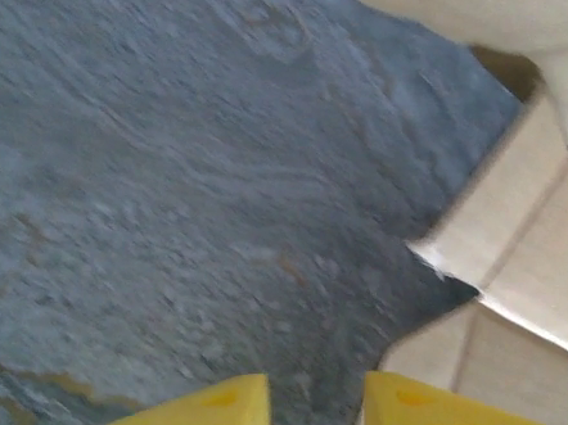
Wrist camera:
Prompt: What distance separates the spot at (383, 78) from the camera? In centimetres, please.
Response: 16.7 cm

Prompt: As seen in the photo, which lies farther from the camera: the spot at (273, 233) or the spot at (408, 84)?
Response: the spot at (408, 84)

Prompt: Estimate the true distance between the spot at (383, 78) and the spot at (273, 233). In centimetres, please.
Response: 6.5 cm

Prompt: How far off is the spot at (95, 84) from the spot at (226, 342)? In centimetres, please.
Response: 7.6 cm

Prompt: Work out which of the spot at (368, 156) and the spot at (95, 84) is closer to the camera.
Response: the spot at (95, 84)

